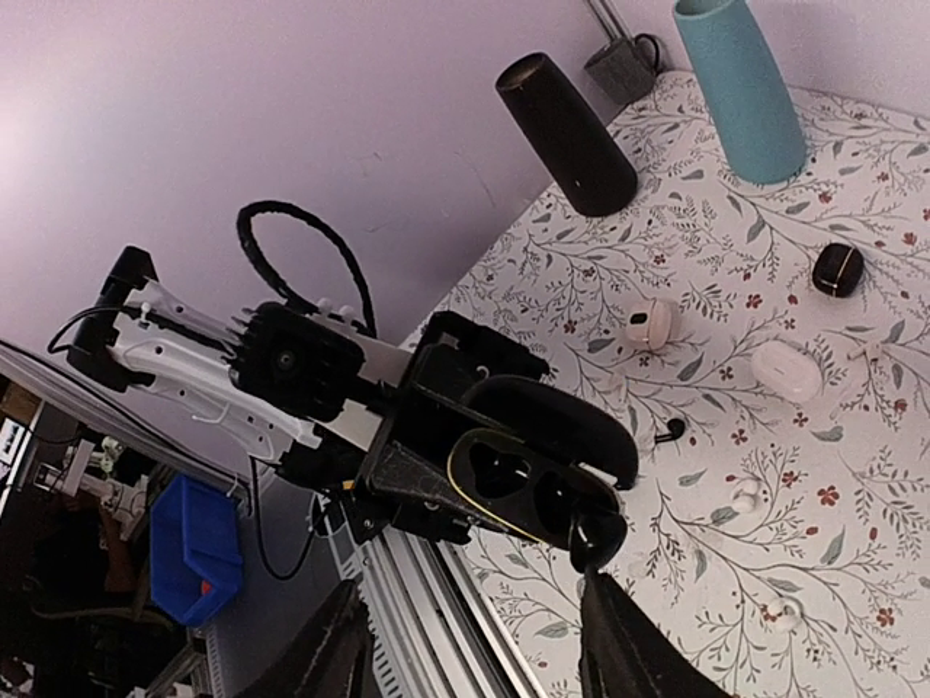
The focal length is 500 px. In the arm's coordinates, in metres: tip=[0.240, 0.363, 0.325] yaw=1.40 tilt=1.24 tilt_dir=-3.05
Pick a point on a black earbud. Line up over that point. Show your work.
Black earbud: pixel (676, 428)
Spot straight below the gripper: (733, 638)
Offset right in the picture: about -0.005 m
Offset up in the picture: about 0.184 m
Picture right, in the arm's axes = (cos(yaw), sin(yaw)) = (cos(1.40), sin(1.40)) = (0.170, 0.985)
Picture up, in the arm's axes = (-sin(yaw), cos(yaw)) = (-0.985, 0.170)
Move = offset right * picture right + offset up * picture up = -0.005 * (0.170, 0.985) + 0.184 * (-0.985, 0.170) = (-0.182, 0.026) m
Target = tip + move = (0.240, 0.363) + (-0.182, 0.026) = (0.058, 0.389) m
Length of the move = sqrt((-0.182)^2 + 0.026^2) = 0.184 m
Lined up before moving (within 0.02 m)? 0.184 >= 0.02, so no
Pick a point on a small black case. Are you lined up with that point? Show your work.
Small black case: pixel (840, 262)
Spot straight below the gripper: (733, 638)
Offset right in the picture: about 0.194 m
Offset up in the picture: about 0.256 m
Picture right, in the arm's axes = (cos(yaw), sin(yaw)) = (cos(1.40), sin(1.40)) = (0.170, 0.985)
Picture up, in the arm's axes = (-sin(yaw), cos(yaw)) = (-0.985, 0.170)
Move = offset right * picture right + offset up * picture up = 0.194 * (0.170, 0.985) + 0.256 * (-0.985, 0.170) = (-0.219, 0.235) m
Target = tip + move = (0.240, 0.363) + (-0.219, 0.235) = (0.021, 0.598) m
Length of the move = sqrt((-0.219)^2 + 0.235^2) = 0.321 m
Lined up (within 0.02 m)? 0.321 >= 0.02, so no
